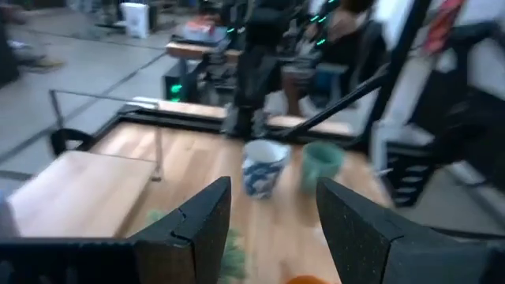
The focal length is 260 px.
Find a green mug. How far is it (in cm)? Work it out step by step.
Position in the image: (323, 155)
Edge pixels: (302, 167), (339, 169)
Apparent size = √((339 − 302)² + (169 − 167)²) = 37 px
Actual size ≈ 7.7 cm
Depth = focal length × actual size ÷ apparent size = 260 × 7.7 ÷ 37 = 54.1 cm
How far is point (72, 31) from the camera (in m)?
4.956
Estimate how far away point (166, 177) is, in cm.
57.7
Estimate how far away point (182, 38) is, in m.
2.084
